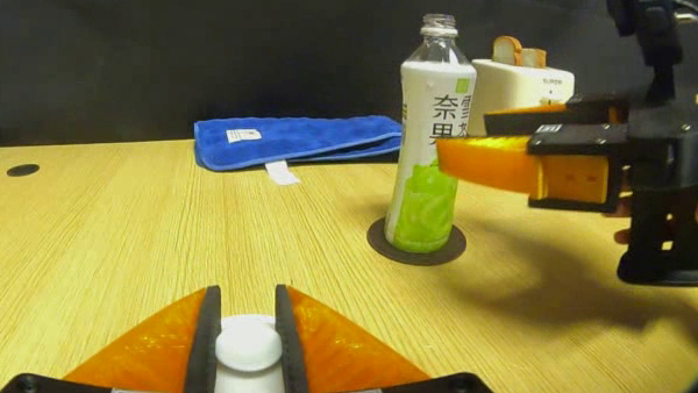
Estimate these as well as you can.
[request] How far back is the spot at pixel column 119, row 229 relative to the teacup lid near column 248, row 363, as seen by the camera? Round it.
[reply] 23 centimetres
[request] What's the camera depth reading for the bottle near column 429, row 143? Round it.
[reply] 28 centimetres
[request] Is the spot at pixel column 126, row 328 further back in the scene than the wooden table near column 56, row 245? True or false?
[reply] false
